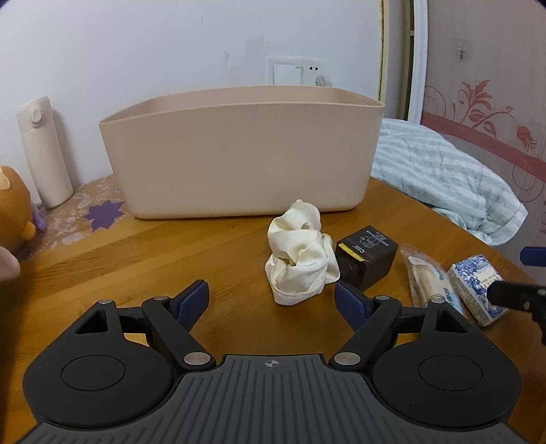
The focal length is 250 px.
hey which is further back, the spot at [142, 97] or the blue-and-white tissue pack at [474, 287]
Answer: spot at [142, 97]
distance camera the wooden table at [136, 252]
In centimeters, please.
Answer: 22.1
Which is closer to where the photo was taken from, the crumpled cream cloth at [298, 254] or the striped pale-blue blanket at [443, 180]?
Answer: crumpled cream cloth
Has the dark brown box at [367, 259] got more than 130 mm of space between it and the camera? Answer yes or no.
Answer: yes
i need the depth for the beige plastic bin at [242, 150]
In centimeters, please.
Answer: 20.8
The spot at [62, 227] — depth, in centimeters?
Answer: 25.8
